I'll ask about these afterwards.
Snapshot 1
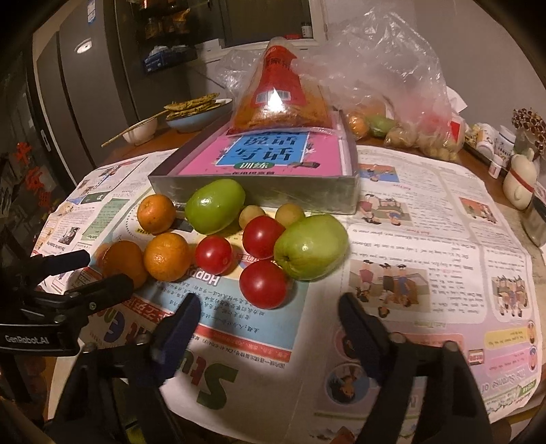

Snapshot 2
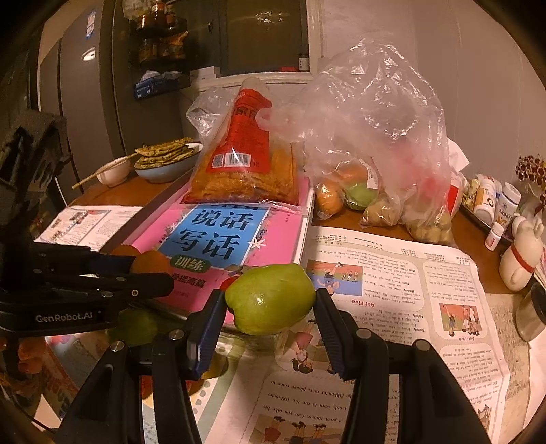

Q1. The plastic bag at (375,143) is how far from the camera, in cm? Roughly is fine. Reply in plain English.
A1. Seen from the camera, the plastic bag at (375,143) lies at a depth of 21 centimeters.

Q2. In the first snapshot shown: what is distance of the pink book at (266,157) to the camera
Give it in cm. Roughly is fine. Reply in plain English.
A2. Measured from the camera, the pink book at (266,157) is 26 centimeters away.

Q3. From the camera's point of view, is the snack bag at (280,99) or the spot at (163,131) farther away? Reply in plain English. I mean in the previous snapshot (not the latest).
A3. Out of the spot at (163,131) and the snack bag at (280,99), the one further from the camera is the spot at (163,131).

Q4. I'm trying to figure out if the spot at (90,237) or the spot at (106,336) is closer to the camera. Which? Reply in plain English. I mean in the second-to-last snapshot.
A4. Between the spot at (90,237) and the spot at (106,336), the lens is nearest to the spot at (106,336).

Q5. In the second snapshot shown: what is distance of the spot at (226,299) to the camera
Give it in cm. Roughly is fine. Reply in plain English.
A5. From where the picture was taken, the spot at (226,299) is about 11 centimeters away.

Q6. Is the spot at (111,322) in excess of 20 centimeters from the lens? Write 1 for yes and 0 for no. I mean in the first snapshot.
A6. 0

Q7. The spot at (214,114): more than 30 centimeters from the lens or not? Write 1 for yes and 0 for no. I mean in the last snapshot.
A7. 1

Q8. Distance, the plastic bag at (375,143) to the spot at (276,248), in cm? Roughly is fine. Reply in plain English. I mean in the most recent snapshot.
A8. The real-world distance between the plastic bag at (375,143) and the spot at (276,248) is approximately 17 centimeters.

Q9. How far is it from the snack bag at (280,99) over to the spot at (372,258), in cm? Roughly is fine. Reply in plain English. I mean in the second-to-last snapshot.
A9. The distance of the snack bag at (280,99) from the spot at (372,258) is about 29 centimeters.

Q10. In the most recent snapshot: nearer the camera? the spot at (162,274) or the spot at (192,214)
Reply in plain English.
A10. When the spot at (162,274) and the spot at (192,214) are compared by distance to the camera, the closer is the spot at (162,274).

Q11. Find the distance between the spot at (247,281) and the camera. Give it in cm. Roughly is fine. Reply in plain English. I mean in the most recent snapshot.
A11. The photo places the spot at (247,281) at a depth of 11 centimeters.

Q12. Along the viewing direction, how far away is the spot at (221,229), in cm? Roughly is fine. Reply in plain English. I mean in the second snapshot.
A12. Measured from the camera, the spot at (221,229) is 26 centimeters away.

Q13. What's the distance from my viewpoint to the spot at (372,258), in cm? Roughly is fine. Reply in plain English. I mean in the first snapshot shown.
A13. The spot at (372,258) appears at a camera distance of 15 centimeters.

